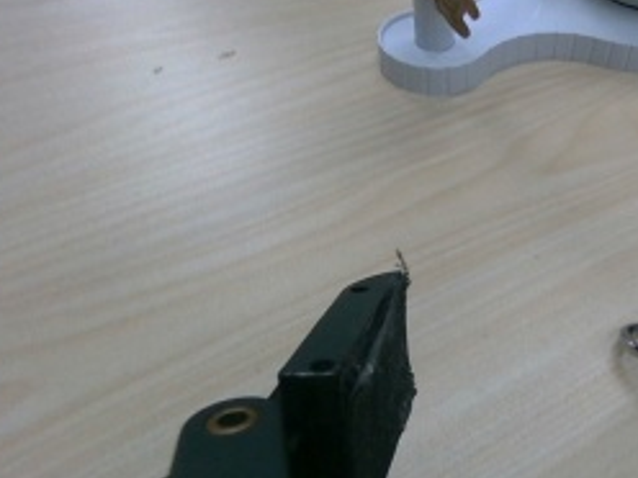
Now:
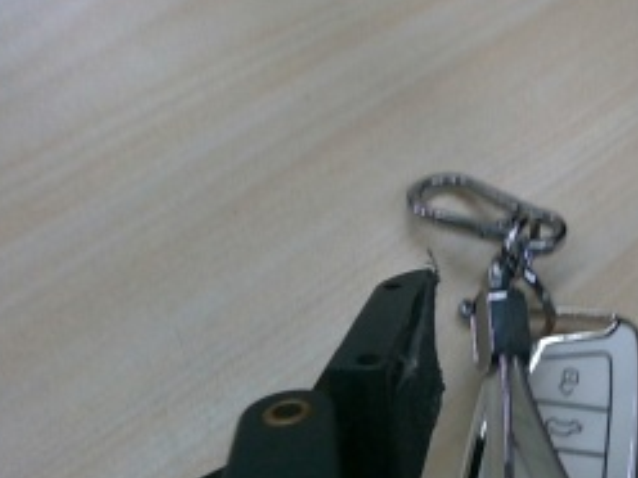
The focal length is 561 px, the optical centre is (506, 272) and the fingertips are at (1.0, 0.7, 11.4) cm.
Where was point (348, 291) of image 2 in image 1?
[571, 405]
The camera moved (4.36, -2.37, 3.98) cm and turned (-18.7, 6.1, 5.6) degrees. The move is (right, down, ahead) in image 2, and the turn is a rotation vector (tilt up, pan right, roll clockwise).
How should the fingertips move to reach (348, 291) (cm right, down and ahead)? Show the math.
In image 1: (571, 405)
Lens distortion: small
Corrected for the turn = (571, 405) rotated by (18.7, -6.1, -5.6) degrees = (513, 215)
Shift in x = 513 − 348 = 165 px
Pixels from centre = 513 − 506 = 7 px
Depth = (focal length × move right − pixels from centre × move ahead) ÷ shift = (561 × 4.36 − 7 × 3.98) ÷ 165 = (2445.96 − 27.86) ÷ 165 = 2418.1 ÷ 165 = 14.7 cm
Right of the camera = (x − centre x) × depth ÷ focal length = (348 − 506) × 14.7 ÷ 561 = -4.1 cm
Down from the camera = (y − centre y) × depth ÷ focal length = (291 − 272) × 14.7 ÷ 561 = 0.5 cm
From the fingertips = (right, down, depth) − fingertips = (-4.1, 0.5, 14.7) − (1.0, 0.7, 11.4) = (-5.1, -0.2, 3.3) cm
Would closing now pinch that exact spot? no
